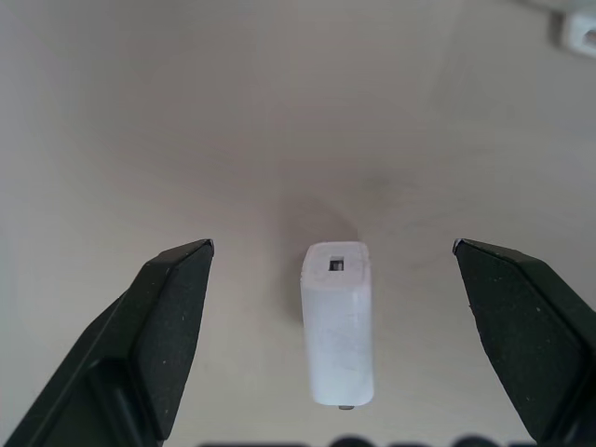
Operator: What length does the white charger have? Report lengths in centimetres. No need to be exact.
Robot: approx. 6cm
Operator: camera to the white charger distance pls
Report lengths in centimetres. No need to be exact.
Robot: approx. 13cm
